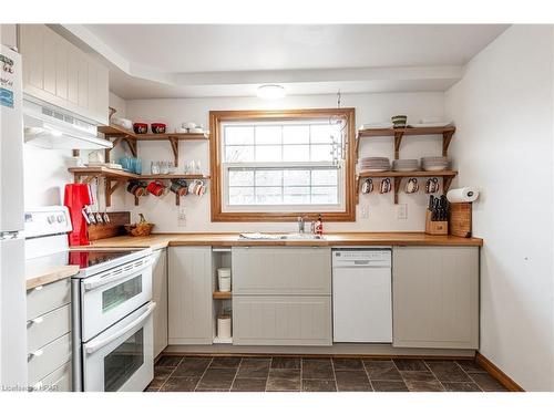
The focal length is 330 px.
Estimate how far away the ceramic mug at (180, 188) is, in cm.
315.4
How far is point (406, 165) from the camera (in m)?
2.938
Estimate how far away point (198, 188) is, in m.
3.150
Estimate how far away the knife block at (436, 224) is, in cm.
288.5
